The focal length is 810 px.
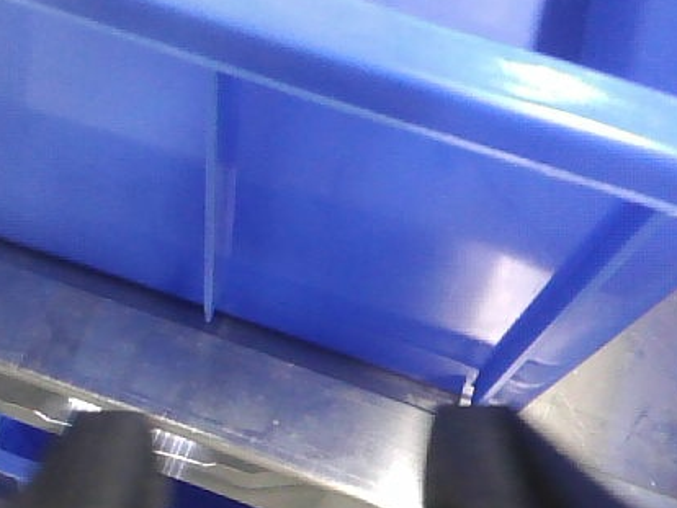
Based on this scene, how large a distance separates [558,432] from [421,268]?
0.092 m

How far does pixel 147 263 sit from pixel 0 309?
5.4cm

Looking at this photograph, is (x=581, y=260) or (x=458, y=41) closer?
(x=458, y=41)

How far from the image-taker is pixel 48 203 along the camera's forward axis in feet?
0.850

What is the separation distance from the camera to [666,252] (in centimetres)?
18.4

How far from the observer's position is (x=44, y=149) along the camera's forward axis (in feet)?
0.764

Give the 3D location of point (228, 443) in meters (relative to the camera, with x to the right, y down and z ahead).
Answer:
(-0.036, 0.062, 0.265)

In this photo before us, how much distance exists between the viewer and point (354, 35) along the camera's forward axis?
14.5 centimetres

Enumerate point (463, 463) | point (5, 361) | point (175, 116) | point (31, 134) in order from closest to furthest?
point (463, 463), point (175, 116), point (31, 134), point (5, 361)

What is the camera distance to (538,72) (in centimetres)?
14.2

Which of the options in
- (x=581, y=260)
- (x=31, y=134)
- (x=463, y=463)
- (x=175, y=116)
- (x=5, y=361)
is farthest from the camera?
(x=5, y=361)

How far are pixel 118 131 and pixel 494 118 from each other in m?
0.107

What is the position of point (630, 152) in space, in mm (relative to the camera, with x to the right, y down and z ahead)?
(50, -18, 144)

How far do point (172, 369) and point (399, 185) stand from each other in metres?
0.124

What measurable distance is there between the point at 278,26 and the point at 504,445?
0.082 m

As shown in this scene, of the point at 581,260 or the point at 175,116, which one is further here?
the point at 581,260

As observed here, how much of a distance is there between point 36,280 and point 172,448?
0.077 meters

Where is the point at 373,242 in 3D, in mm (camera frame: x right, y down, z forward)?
(10, -3, 226)

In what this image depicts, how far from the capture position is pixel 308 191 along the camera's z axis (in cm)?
21.2

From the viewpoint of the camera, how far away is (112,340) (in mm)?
278

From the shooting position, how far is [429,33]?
5.82 inches

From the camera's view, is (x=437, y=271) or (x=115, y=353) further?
(x=115, y=353)

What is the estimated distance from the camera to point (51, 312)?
0.916ft
